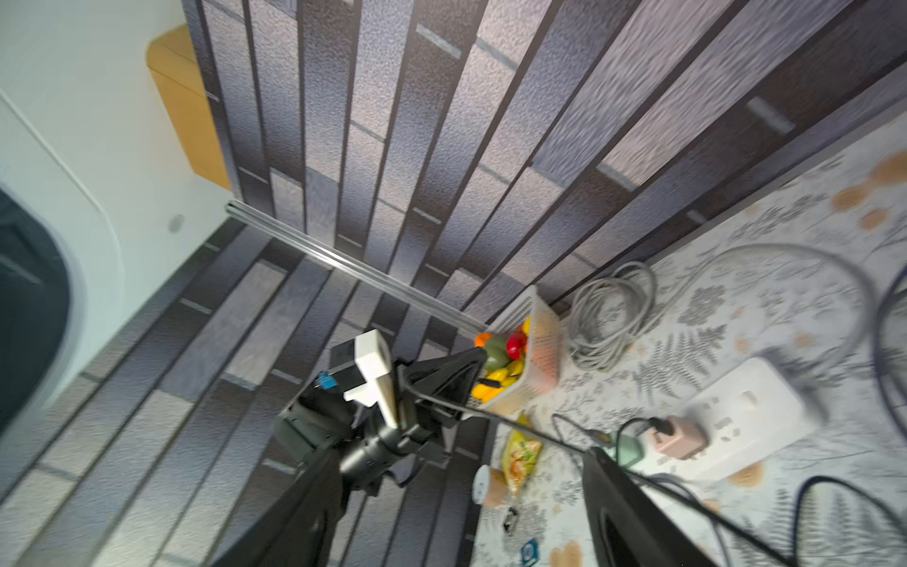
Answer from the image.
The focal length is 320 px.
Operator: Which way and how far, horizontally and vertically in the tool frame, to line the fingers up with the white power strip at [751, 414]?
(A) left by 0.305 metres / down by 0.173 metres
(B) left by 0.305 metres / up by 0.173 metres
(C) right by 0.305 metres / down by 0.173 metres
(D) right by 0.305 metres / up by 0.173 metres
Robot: C
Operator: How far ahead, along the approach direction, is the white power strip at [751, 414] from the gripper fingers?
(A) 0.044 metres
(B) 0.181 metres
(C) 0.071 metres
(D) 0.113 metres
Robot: B
